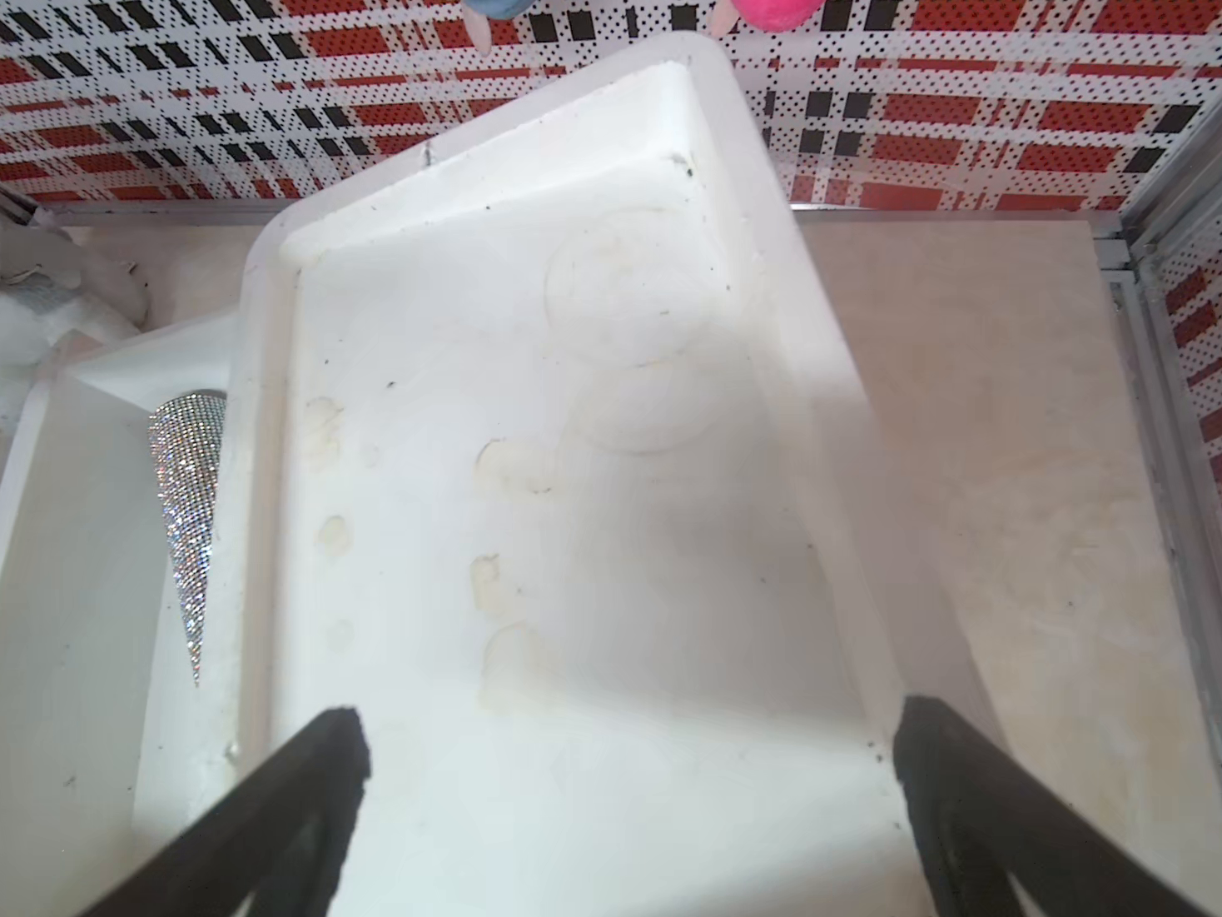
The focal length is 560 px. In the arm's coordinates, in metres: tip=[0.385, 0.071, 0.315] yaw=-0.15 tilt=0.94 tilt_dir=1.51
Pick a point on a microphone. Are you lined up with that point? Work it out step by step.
Microphone: pixel (187, 498)
Going straight down, the gripper lands at: (656, 750)
Error right in the picture ≈ -0.225 m
Error up in the picture ≈ 0.096 m
Picture right, in the arm's axes = (cos(yaw), sin(yaw)) = (cos(-0.15), sin(-0.15)) = (0.989, -0.149)
Picture up, in the arm's axes = (-sin(yaw), cos(yaw)) = (0.149, 0.989)
Move = error right * picture right + error up * picture up = -0.225 * (0.989, -0.149) + 0.096 * (0.149, 0.989) = (-0.208, 0.128) m
Goal = tip + move = (0.385, 0.071) + (-0.208, 0.128) = (0.177, 0.199) m
Length of the move = sqrt((-0.208)^2 + 0.128^2) = 0.244 m
Lined up (within 0.02 m)? 0.244 >= 0.02, so no
